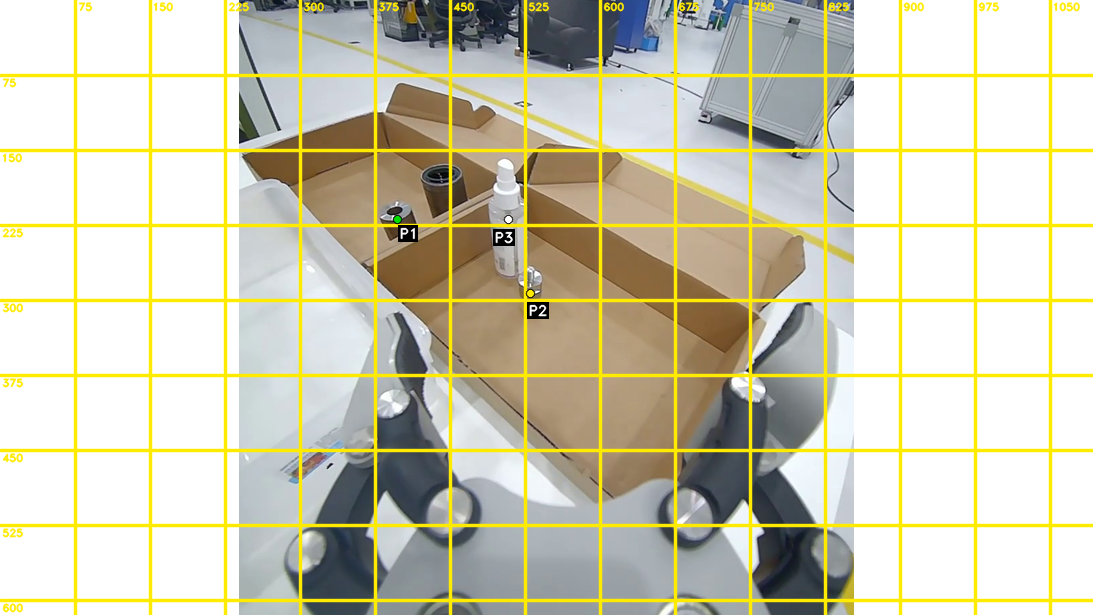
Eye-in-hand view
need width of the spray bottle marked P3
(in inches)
1.5
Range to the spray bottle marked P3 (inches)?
13.1
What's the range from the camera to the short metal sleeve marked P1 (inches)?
14.7
